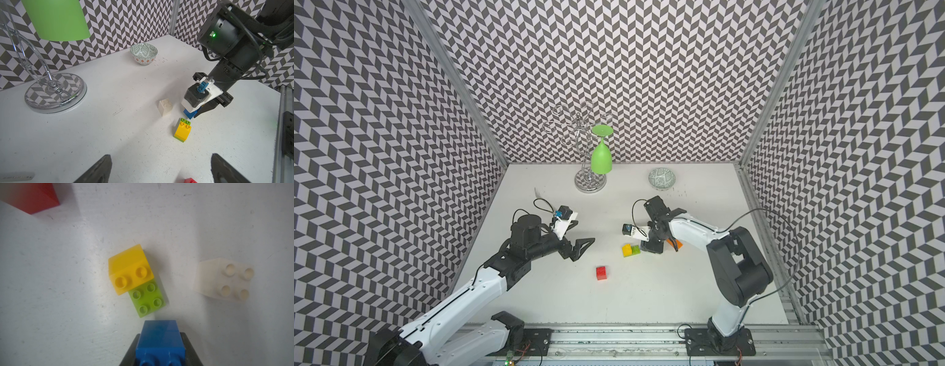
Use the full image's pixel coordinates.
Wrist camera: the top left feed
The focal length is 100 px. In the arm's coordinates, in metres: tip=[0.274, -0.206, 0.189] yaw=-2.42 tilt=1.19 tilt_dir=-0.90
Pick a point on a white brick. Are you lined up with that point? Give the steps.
White brick: pixel (165, 106)
Spot straight below the gripper: (147, 176)
Offset right in the picture ≈ 0.046 m
Offset up in the picture ≈ 0.150 m
Picture right, in the arm's axes = (cos(yaw), sin(yaw)) = (cos(-2.42), sin(-2.42)) = (-0.751, -0.661)
Picture up, in the arm's axes = (-sin(yaw), cos(yaw)) = (0.661, -0.751)
Move = offset right × picture right + offset up × picture up = 0.046 × (-0.751, -0.661) + 0.150 × (0.661, -0.751) = (0.065, -0.143) m
Goal = tip + move = (0.274, -0.206) + (0.065, -0.143) = (0.339, -0.349) m
Length of the move = √(0.065² + (-0.143)²) = 0.157 m
Lined up (within 0.02 m)? 0.157 ≥ 0.02, so no
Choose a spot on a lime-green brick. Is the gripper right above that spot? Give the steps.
Lime-green brick: pixel (185, 121)
Spot straight below the gripper: (147, 176)
Offset right in the picture ≈ 0.098 m
Offset up in the picture ≈ 0.112 m
Picture right, in the arm's axes = (cos(yaw), sin(yaw)) = (cos(-2.42), sin(-2.42)) = (-0.751, -0.661)
Picture up, in the arm's axes = (-sin(yaw), cos(yaw)) = (0.661, -0.751)
Move = offset right × picture right + offset up × picture up = 0.098 × (-0.751, -0.661) + 0.112 × (0.661, -0.751) = (0.000, -0.149) m
Goal = tip + move = (0.274, -0.206) + (0.000, -0.149) = (0.274, -0.355) m
Length of the move = √(0.000² + (-0.149)²) = 0.149 m
Lined up (within 0.02 m)? 0.149 ≥ 0.02, so no
